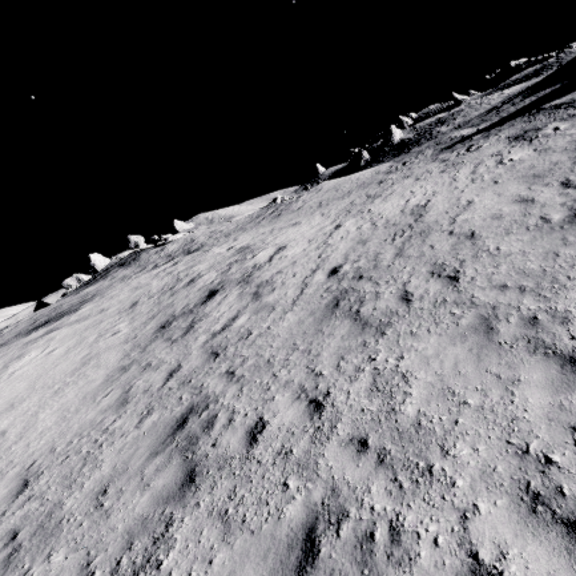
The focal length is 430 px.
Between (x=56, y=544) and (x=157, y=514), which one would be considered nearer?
(x=157, y=514)

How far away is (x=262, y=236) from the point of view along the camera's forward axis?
25702mm

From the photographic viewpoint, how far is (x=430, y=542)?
14.6 ft

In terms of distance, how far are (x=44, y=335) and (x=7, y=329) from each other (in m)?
17.6

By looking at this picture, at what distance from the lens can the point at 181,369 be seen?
10.9 meters

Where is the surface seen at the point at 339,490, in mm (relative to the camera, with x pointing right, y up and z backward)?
(684, -2461, -5556)

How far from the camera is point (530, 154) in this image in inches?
578

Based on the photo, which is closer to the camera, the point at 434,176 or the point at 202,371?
the point at 202,371

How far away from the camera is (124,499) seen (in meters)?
7.41

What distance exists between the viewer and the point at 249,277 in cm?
1628

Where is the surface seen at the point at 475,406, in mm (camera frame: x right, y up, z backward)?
(2515, -1553, -5616)

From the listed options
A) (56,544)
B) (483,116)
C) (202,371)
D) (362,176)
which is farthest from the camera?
(483,116)

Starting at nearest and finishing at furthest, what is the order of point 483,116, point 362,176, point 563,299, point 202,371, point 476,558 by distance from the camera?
1. point 476,558
2. point 563,299
3. point 202,371
4. point 362,176
5. point 483,116

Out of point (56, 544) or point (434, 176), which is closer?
point (56, 544)

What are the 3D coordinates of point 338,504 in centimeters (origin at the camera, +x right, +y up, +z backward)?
(64, -255, -538)

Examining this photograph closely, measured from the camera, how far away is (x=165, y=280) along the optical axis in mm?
21782

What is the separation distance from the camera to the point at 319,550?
499 cm

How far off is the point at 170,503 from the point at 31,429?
19.7 feet

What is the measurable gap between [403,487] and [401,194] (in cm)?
1497

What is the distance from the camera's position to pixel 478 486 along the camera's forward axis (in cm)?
467

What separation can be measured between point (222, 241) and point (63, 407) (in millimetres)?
22408

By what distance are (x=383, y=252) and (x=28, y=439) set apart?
9665 mm

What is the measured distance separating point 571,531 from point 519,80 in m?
80.3
